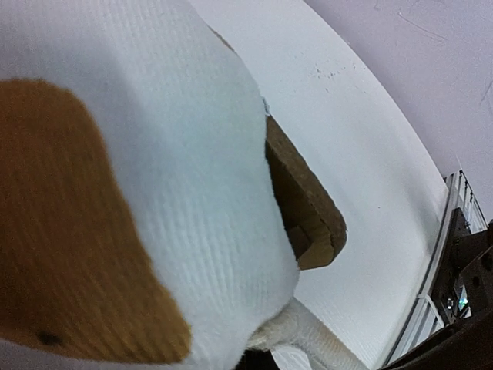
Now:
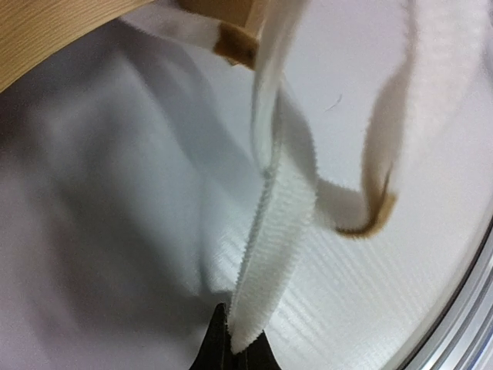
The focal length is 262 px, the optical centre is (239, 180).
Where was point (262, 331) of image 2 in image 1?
on the gripper
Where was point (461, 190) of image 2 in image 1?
[375, 316]
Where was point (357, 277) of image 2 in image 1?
out of view
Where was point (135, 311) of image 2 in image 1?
out of view
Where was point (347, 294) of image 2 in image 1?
out of view
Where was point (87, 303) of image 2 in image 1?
out of view
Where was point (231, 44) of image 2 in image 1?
moved
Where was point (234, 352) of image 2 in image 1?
on the gripper
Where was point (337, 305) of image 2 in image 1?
out of view
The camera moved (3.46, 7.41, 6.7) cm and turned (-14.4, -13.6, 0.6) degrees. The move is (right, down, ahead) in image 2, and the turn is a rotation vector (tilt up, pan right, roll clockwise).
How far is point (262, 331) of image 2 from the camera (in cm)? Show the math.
Match in image 1: it moves with the camera, so can't triangulate
Depth: about 7.2 cm
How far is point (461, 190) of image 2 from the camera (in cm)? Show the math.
Match in image 1: (375, 316)
Lens distortion: too large to triangulate
Depth: about 13.2 cm
